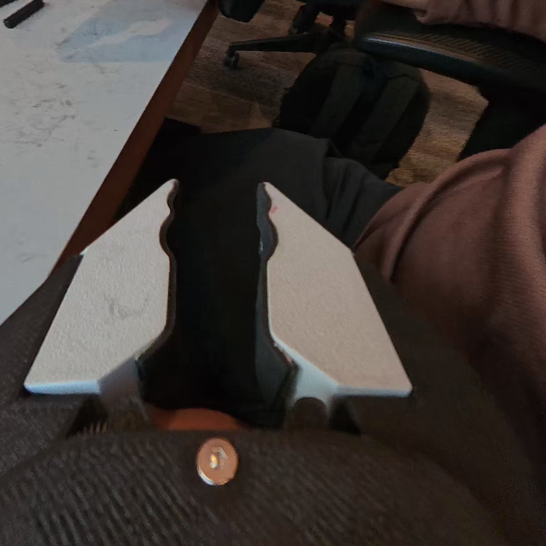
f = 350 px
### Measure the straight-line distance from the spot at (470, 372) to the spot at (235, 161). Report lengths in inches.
Approximately 9.3 inches

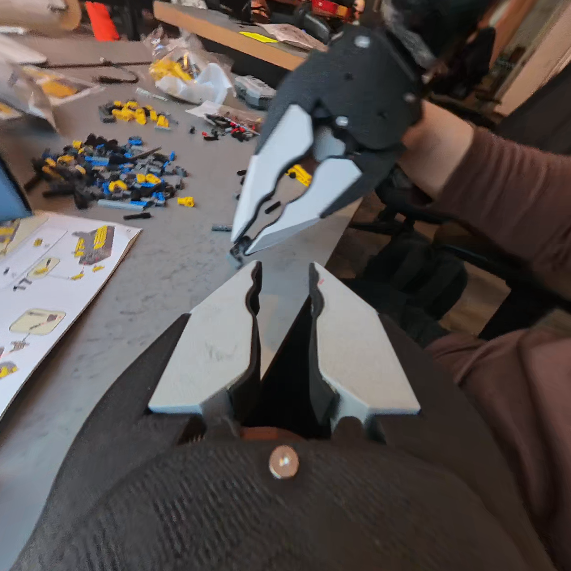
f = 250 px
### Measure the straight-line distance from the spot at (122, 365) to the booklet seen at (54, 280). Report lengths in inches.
Approximately 3.4 inches

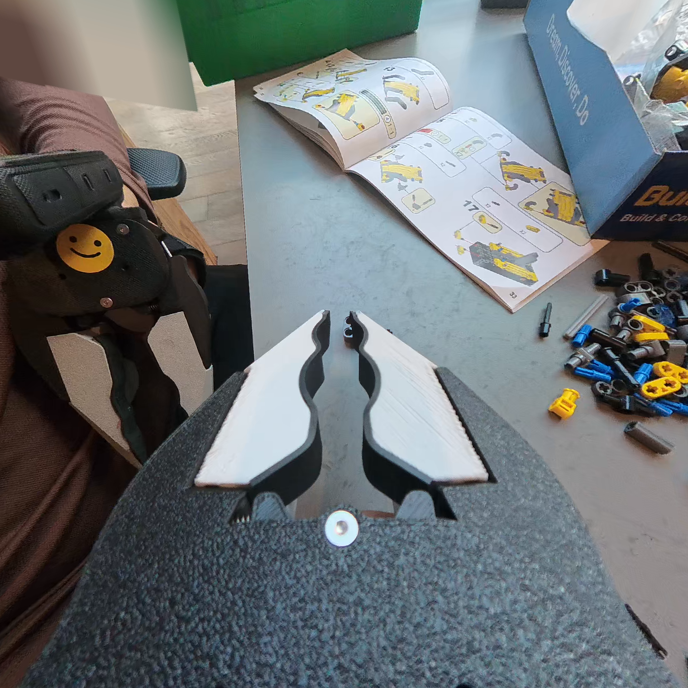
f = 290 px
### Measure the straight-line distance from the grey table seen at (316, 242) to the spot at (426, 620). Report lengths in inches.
Approximately 8.6 inches

